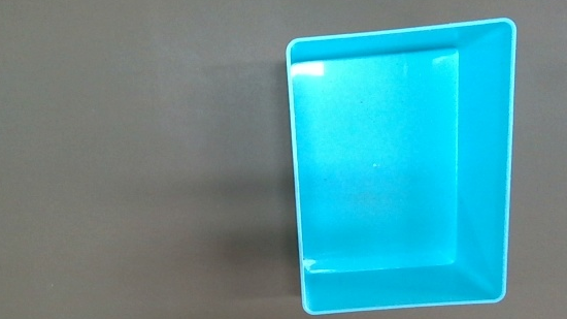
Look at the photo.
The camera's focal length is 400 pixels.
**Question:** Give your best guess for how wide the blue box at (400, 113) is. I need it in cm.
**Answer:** About 25.2 cm, judging by the image.

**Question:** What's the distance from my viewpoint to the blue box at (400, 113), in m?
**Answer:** About 0.530 m.

